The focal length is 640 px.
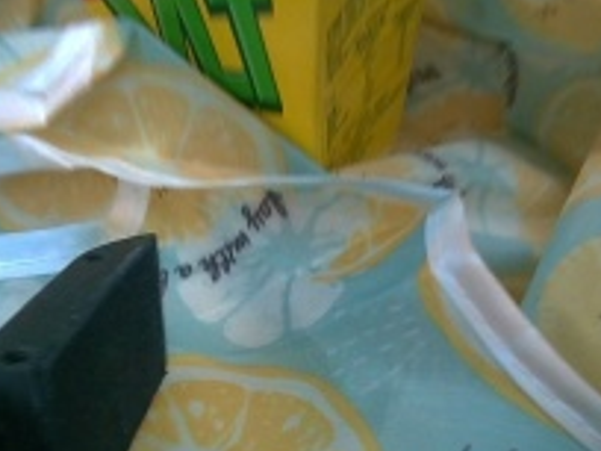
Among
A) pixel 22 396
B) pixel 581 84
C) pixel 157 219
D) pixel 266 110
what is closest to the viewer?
pixel 22 396

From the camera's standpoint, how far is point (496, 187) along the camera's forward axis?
0.569ft

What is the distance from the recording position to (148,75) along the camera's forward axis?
0.355 feet

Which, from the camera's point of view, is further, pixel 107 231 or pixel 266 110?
pixel 107 231

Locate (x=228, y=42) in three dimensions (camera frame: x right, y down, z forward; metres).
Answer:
(-0.013, -0.033, 0.117)

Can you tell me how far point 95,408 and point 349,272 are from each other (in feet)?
0.228

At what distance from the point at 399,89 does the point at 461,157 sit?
41 mm

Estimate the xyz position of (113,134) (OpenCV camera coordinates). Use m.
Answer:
(-0.032, -0.016, 0.111)

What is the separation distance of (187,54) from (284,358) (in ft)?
0.212

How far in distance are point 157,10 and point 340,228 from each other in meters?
0.056

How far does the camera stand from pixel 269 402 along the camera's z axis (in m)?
0.129

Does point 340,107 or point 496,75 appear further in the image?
point 496,75

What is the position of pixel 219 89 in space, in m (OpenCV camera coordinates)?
(-0.014, -0.023, 0.110)

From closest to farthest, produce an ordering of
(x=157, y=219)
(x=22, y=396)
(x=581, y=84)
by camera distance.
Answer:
(x=22, y=396)
(x=157, y=219)
(x=581, y=84)

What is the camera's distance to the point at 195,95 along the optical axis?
110mm

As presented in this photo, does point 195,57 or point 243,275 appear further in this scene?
point 243,275

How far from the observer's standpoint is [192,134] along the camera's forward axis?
0.113 meters

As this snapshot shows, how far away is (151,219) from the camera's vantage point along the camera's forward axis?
13.3cm

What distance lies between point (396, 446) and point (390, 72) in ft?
0.246

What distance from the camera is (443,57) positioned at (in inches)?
7.09

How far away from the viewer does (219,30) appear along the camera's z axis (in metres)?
0.116

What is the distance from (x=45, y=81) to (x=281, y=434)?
76 millimetres

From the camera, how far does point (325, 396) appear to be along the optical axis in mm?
128
